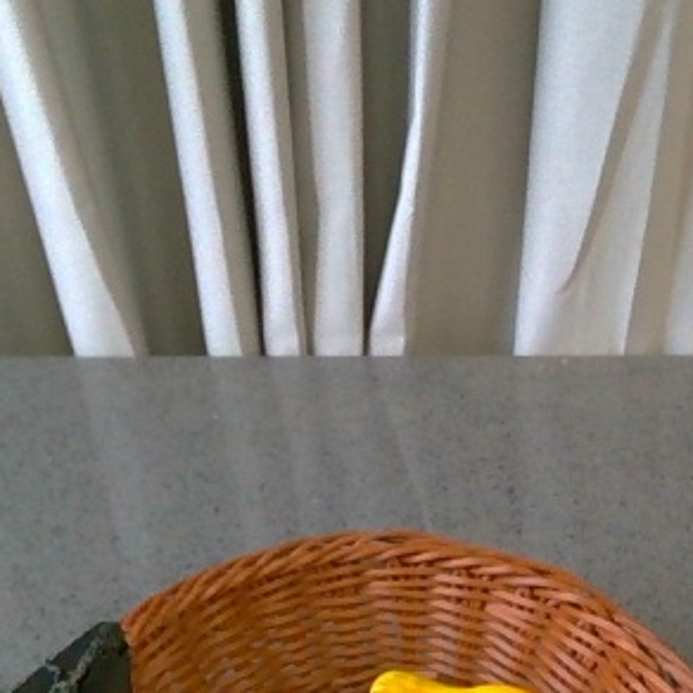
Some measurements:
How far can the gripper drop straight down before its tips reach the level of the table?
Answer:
about 230 mm
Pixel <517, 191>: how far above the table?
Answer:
about 110 mm
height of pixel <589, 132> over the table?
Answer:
about 159 mm
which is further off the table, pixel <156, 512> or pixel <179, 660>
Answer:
pixel <179, 660>
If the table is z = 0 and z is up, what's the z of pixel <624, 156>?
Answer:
about 143 mm
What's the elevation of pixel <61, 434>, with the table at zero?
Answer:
about 0 mm
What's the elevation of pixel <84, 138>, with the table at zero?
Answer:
about 148 mm
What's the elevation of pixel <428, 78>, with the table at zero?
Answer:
about 186 mm
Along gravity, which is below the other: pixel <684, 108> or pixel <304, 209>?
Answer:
pixel <304, 209>
